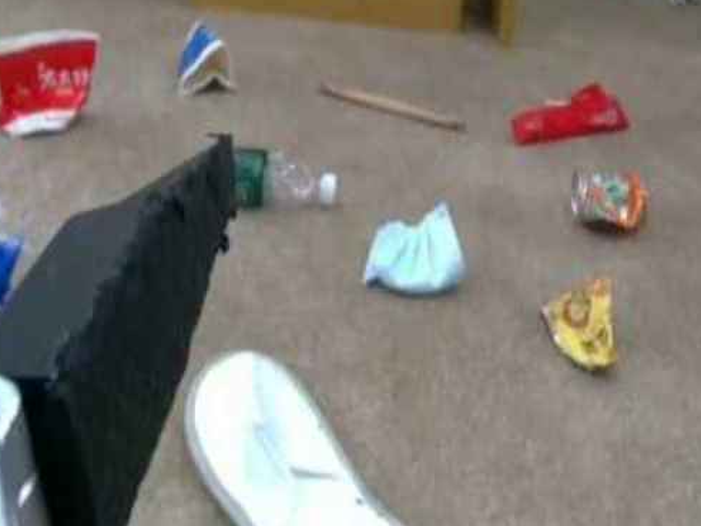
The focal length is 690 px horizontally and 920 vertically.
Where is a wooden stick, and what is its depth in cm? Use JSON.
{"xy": [351, 96], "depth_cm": 117.6}
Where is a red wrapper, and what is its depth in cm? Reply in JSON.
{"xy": [33, 74], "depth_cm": 96.6}
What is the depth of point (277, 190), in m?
0.895
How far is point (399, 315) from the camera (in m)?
0.755
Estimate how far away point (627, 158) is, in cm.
113.5
